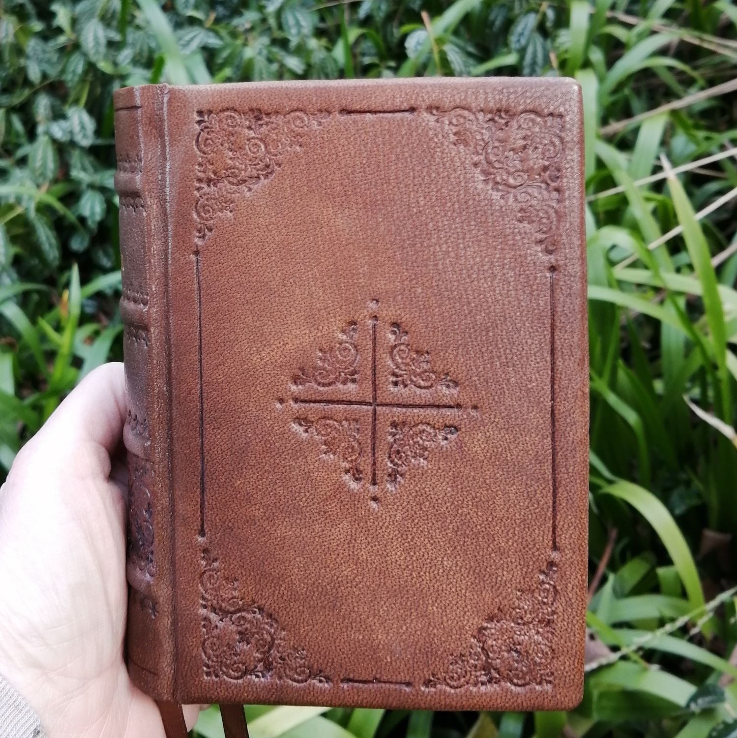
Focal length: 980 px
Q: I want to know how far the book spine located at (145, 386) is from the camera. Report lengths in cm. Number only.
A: 25.3
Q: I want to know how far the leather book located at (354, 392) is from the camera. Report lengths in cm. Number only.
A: 25.7
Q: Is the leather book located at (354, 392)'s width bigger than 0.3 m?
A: No
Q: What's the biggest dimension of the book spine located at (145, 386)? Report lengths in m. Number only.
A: 0.157
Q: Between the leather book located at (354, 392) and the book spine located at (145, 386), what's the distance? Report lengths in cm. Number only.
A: 5.4
